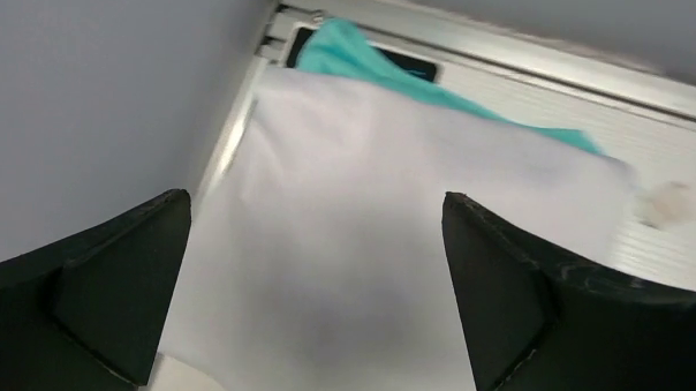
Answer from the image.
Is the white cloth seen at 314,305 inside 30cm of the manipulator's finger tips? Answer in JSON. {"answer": true}
